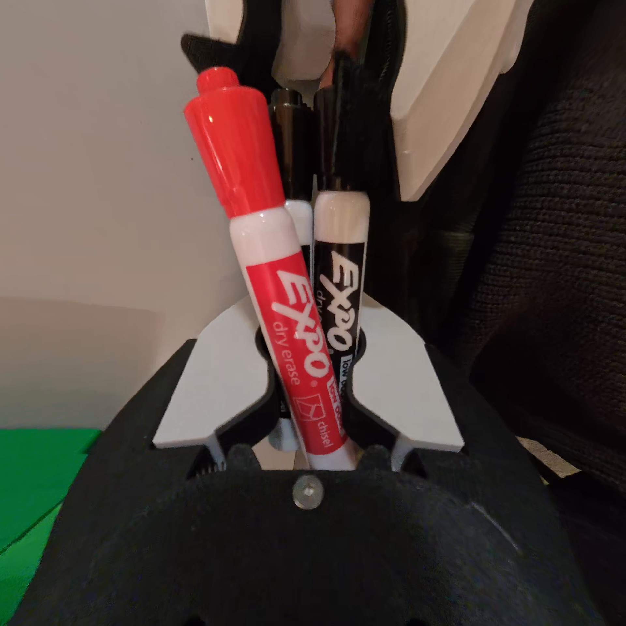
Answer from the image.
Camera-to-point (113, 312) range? Approx. 0.163 meters
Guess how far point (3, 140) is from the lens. Approx. 0.131 meters
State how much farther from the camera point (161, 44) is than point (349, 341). Approx. 0.040 meters
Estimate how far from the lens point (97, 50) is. Approx. 0.127 meters
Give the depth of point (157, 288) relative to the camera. Approx. 0.163 meters
